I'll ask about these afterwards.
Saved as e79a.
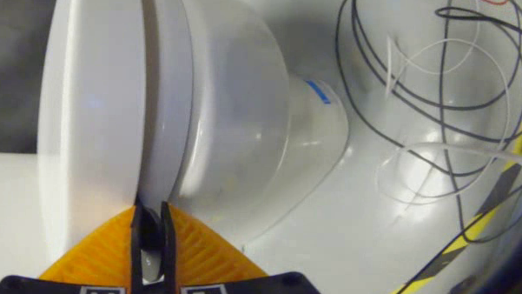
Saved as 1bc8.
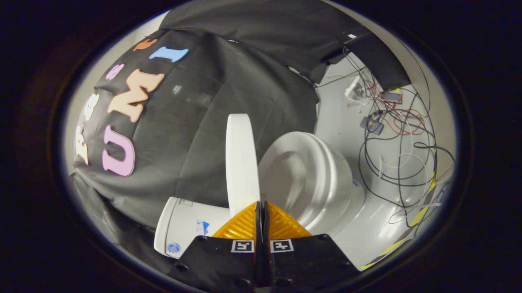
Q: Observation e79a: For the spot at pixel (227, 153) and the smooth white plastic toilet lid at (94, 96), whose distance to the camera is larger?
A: The spot at pixel (227, 153).
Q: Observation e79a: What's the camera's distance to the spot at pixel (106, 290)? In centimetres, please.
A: 6.6 cm.
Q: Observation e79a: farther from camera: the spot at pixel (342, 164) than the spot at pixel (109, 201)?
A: Yes.
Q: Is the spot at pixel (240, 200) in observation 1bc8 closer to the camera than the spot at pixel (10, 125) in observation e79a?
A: Yes.
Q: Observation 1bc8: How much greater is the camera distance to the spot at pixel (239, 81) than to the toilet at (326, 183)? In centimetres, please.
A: 47.4 cm.
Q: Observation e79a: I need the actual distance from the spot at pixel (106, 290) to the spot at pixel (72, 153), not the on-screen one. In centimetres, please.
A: 6.9 cm.
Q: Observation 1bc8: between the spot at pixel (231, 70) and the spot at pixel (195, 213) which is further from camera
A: The spot at pixel (231, 70).
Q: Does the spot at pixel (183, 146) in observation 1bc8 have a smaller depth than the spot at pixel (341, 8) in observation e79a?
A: No.
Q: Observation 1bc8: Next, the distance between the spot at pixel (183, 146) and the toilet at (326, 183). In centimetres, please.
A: 65.0 cm.
